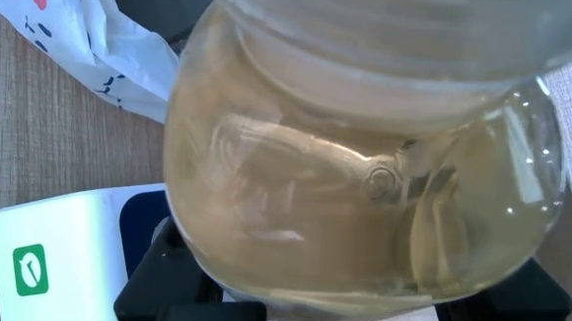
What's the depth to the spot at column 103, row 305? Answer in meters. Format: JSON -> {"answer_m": 0.102}
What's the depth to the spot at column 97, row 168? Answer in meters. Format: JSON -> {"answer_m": 0.165}
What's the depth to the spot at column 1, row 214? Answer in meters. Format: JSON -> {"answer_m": 0.114}
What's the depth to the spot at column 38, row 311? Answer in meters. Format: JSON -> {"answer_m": 0.106}
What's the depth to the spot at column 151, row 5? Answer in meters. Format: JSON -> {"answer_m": 0.177}
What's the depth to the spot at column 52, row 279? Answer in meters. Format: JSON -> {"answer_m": 0.105}
